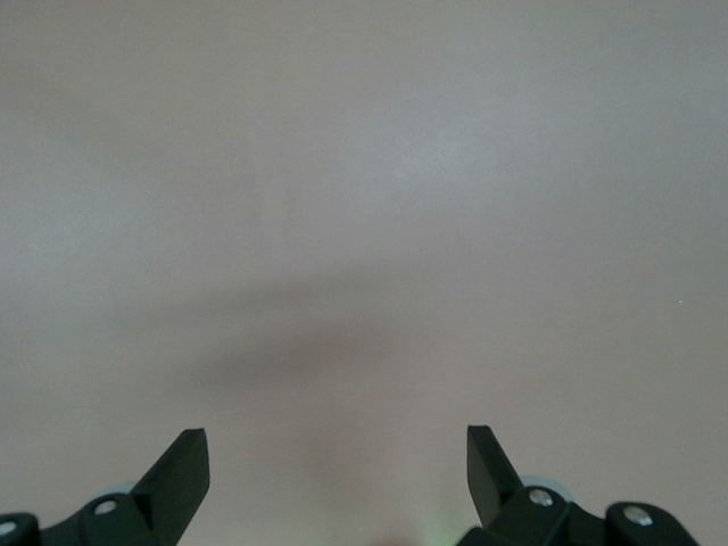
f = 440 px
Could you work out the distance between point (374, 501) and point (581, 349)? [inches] 16
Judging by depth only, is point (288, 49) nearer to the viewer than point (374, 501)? Yes
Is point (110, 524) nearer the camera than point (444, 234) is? Yes
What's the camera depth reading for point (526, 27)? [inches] 23
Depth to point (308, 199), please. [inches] 25
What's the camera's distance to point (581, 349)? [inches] 25
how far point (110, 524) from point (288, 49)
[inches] 24
